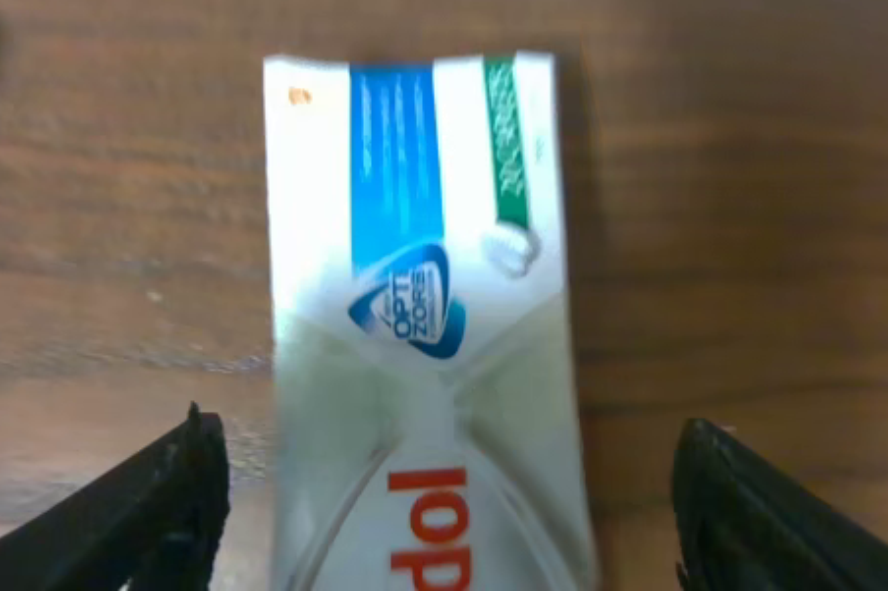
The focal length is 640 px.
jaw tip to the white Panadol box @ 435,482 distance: 0.1 in
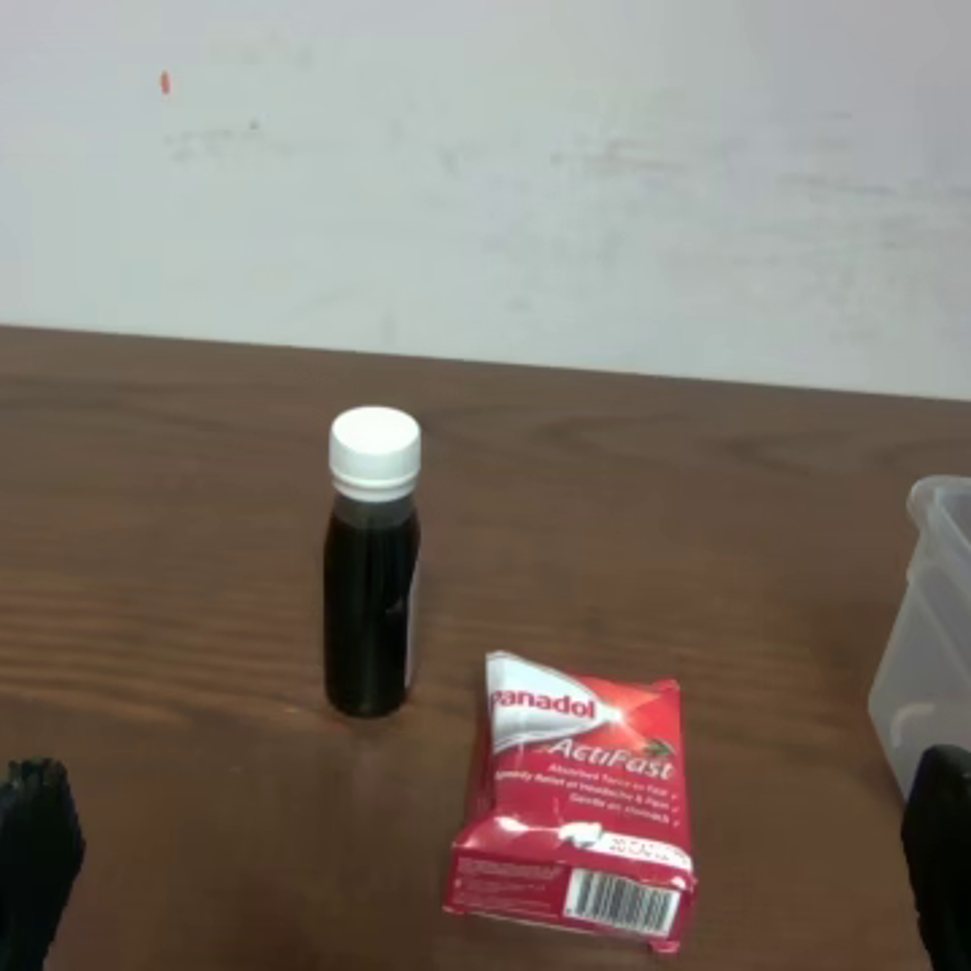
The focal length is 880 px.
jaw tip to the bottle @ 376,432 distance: 7.7 in
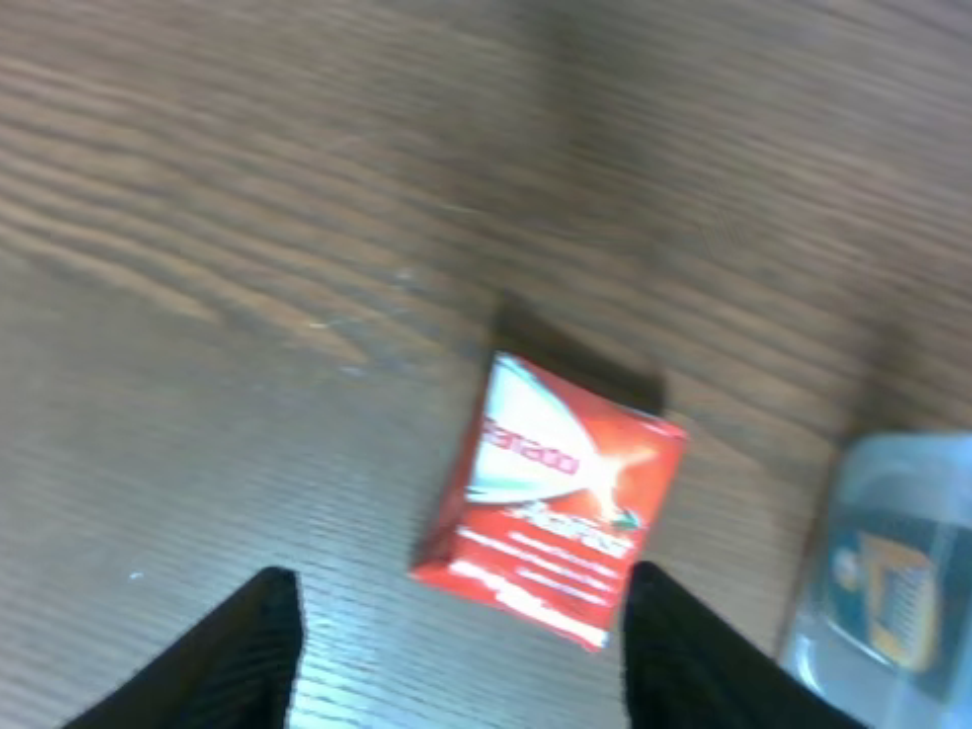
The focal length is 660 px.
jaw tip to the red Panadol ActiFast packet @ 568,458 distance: 5.2 in
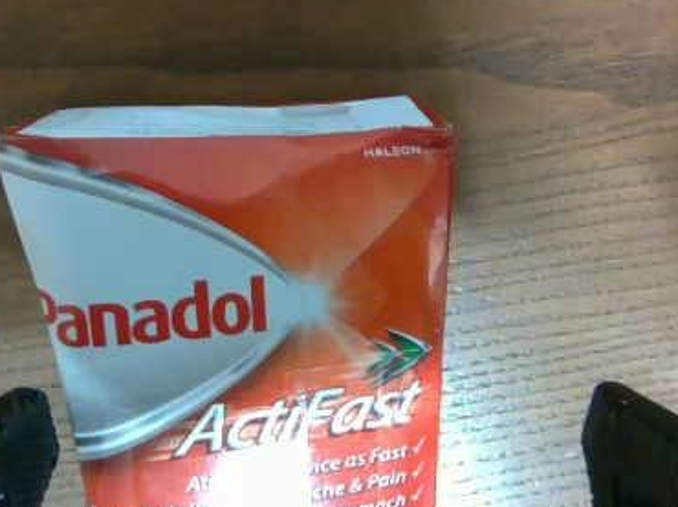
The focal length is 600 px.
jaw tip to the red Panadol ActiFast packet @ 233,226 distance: 1.3 in
